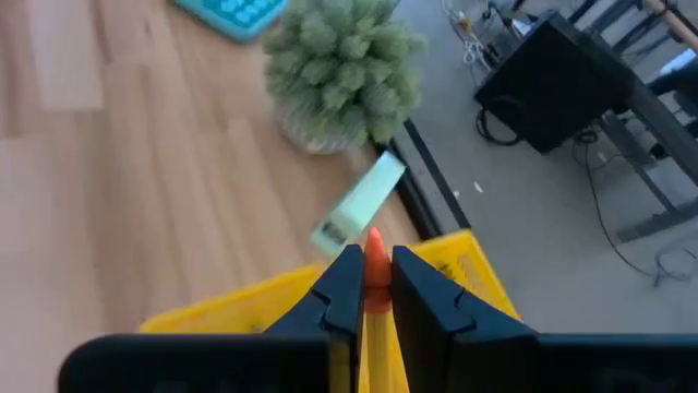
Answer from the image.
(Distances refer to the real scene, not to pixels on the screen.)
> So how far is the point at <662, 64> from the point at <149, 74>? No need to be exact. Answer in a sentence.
Between the point at <662, 64> and the point at <149, 74>, the distance is 2.9 m.
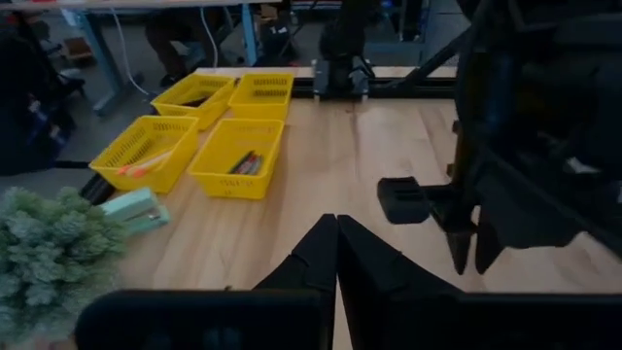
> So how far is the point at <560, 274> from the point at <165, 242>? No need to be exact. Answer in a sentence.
Between the point at <560, 274> and the point at <165, 242>, the distance is 0.5 m.
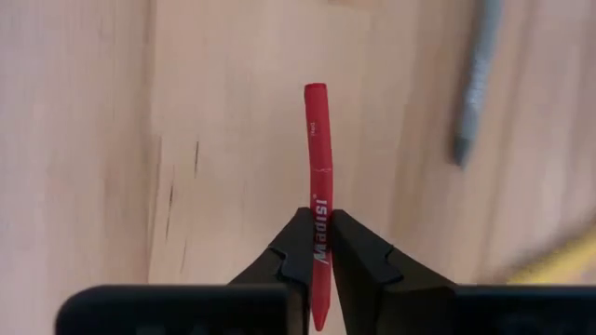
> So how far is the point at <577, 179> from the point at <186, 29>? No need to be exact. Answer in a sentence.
Between the point at <577, 179> and the point at <186, 29>, the distance is 0.2 m.
